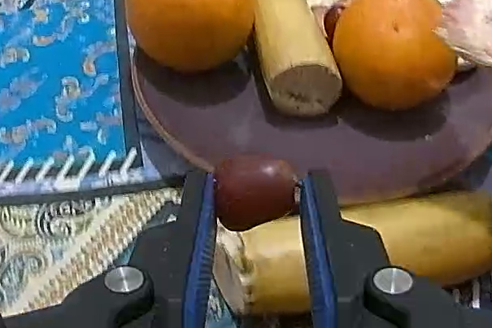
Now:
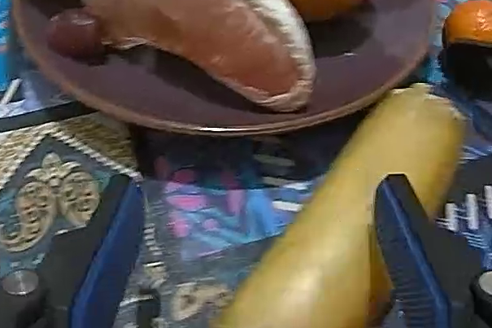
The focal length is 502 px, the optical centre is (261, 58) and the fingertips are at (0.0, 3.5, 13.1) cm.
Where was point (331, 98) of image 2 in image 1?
[414, 176]
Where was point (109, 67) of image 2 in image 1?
[226, 143]
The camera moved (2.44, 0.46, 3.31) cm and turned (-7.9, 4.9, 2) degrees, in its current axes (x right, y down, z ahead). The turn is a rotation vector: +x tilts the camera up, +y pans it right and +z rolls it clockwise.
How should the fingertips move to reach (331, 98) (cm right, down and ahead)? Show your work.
Match in image 1: (414, 176)
Lens distortion: too large to triangulate
Depth ≈ 17.5 cm
Right of the camera = (x − centre x) × depth / focal length = (331 − 261) × 17.5 / 502 = 2.4 cm
Down from the camera = (y − centre y) × depth / focal length = (98 − 58) × 17.5 / 502 = 1.4 cm
Offset = (right, down, depth) − fingertips = (2.4, 1.4, 17.5) − (0.0, 3.5, 13.1) = (2.4, -2.1, 4.4) cm
Between the fingers? no
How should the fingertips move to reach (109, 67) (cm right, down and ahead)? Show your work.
Match in image 1: (226, 143)
Lens distortion: small
With the camera's turn undone = (226, 143) rotated by (7.9, -4.9, -2) degrees = (185, 75)
Disparity in x = 185 − 109 = 76 px
Pixels from centre = 185 − 261 = -76 px
Depth = (focal length × move right − pixels from centre × move ahead) / disparity = (502 × 2.44 − (-76) × 3.31) / 76 = (1224.88 − (-251.56)) / 76 = 1476.44 / 76 = 19.4 cm
Right of the camera ≈ -6.0 cm
Down from the camera ≈ 0.4 cm
Offset = (right, down, depth) − fingertips = (-6.0, 0.4, 19.4) − (0.0, 3.5, 13.1) = (-6.0, -3.1, 6.3) cm
Between the fingers? no
